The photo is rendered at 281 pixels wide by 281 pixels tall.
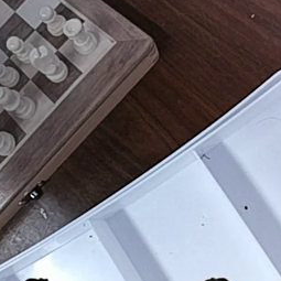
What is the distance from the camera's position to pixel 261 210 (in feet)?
0.800

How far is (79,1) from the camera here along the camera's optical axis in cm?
27.8

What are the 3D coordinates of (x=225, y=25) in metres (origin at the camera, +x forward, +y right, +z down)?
(0.276, 0.067, -0.088)

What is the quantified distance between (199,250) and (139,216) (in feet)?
0.157

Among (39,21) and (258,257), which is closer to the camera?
(258,257)

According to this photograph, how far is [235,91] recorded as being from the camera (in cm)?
26.6

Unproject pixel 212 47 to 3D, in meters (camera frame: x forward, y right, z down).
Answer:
(0.275, 0.056, -0.070)

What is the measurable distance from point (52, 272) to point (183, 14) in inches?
8.81

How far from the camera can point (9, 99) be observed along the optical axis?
0.241 meters

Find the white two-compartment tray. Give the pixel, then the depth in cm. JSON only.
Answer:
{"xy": [174, 218], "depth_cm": 25.5}

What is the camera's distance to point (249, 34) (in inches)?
10.66

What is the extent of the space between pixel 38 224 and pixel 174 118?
0.131 metres

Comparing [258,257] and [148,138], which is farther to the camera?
[148,138]

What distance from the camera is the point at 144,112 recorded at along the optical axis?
277mm

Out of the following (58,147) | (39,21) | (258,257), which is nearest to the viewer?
(258,257)

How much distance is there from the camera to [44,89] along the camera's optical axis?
27.0 centimetres

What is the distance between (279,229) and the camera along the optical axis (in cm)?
23.9

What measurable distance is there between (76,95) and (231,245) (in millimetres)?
151
